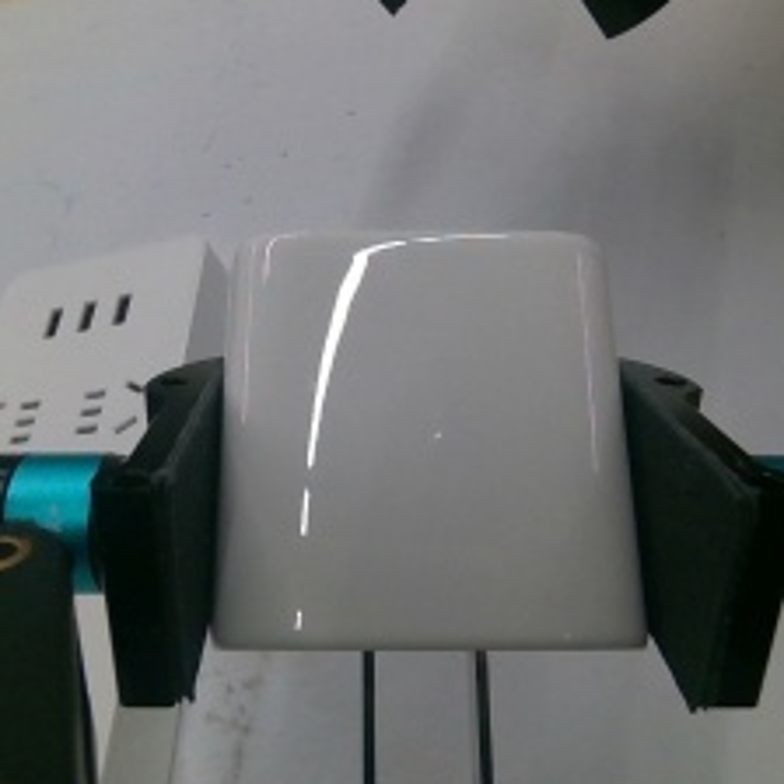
[request] To get the white power strip at [103, 323] over to the white charger block at [425, 516], would it have to go right or left in the image?
[reply] right
[request] Robot gripper fingers open to 2 cm: is the white charger block at [425, 516] too wide to fit between them?
[reply] yes
[request] For the white charger block at [425, 516] to reach the white power strip at [103, 323], which vertical direction in the image does it need to move?
[reply] up
[request] The white power strip at [103, 323] stays put; to reach it, must the white charger block at [425, 516] move farther from the camera or closer to it?
[reply] farther
